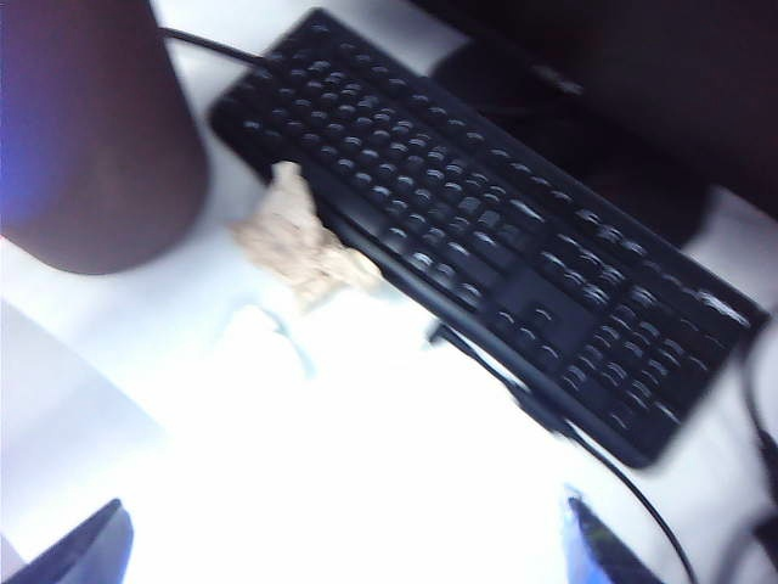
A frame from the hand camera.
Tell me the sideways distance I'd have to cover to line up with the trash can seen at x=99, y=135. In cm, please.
left: 16.0 centimeters

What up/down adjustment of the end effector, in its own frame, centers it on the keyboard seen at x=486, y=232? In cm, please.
down: 10.5 centimeters

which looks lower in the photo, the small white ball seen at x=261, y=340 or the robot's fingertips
the robot's fingertips

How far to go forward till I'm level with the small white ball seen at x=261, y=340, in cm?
27.5 centimeters

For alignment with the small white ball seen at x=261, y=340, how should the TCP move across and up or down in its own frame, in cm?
left: 9.9 centimeters and down: 17.1 centimeters

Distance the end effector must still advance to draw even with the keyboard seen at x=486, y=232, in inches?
13.0 inches

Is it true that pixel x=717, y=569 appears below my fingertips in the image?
yes

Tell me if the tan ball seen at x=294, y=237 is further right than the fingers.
no

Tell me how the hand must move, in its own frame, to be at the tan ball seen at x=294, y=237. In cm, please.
left: 8.0 centimeters, down: 11.5 centimeters and forward: 33.8 centimeters

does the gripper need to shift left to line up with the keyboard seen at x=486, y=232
no

